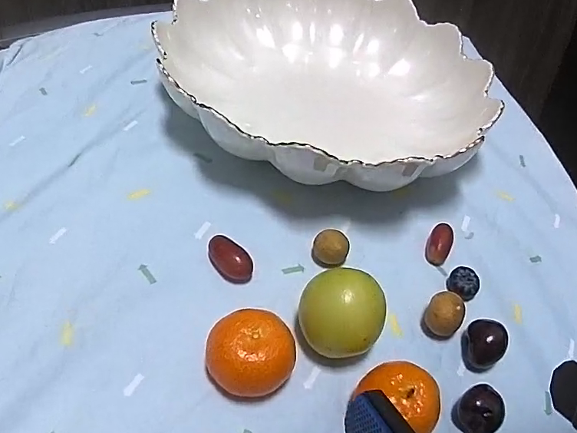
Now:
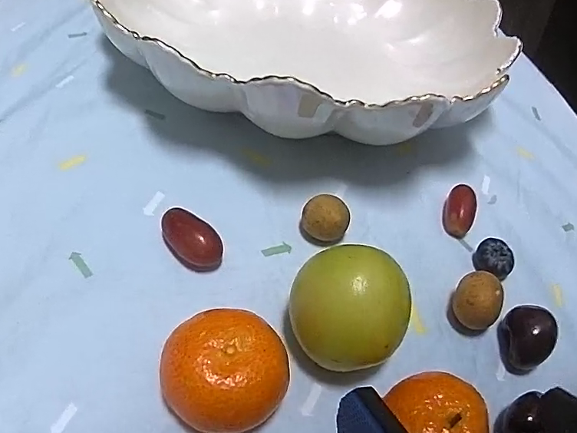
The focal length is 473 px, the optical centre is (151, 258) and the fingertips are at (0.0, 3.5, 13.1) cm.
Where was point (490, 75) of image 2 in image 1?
[472, 135]
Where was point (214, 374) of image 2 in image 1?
[244, 351]
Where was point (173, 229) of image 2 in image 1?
[217, 251]
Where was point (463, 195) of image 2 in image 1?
[442, 232]
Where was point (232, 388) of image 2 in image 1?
[256, 361]
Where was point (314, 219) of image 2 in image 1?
[321, 247]
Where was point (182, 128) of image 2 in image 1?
[225, 171]
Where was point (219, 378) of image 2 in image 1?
[247, 354]
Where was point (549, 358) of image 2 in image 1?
[501, 361]
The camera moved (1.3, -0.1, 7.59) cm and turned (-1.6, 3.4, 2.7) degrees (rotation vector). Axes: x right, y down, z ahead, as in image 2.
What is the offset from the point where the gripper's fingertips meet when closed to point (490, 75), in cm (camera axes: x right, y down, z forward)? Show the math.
Match in image 1: (472, 135)
Lens distortion: too large to triangulate
Estimated depth ≈ 21.0 cm
Right of the camera ≈ 20.0 cm
Down from the camera ≈ -10.8 cm
Offset = (right, down, depth) - fingertips = (20.0, -10.8, 21.0) - (0.0, 3.5, 13.1) = (20.0, -14.3, 7.9) cm
Between the fingers? no
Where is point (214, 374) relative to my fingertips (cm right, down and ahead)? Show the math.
Match in image 1: (244, 351)
Lens distortion: small
Without the rotation = (244, 351) rotated by (1.6, -3.4, -2.7) degrees = (219, 333)
Shift in y = 333 - 374 = -41 px
Pixels from centre = 333 - 258 = 75 px
Depth = (focal length * move down - pixels from centre * move ahead) / shift = (473 * (-0.1) - 75 * 7.59) / (-41) = (-47.3 - 569.25) / (-41) = -616.55 / (-41) = 15.0 cm
Right of the camera ≈ 2.1 cm
Down from the camera ≈ 3.8 cm
Offset = (right, down, depth) - fingertips = (2.1, 3.8, 15.0) - (0.0, 3.5, 13.1) = (2.1, 0.3, 1.9) cm
Between the fingers? no
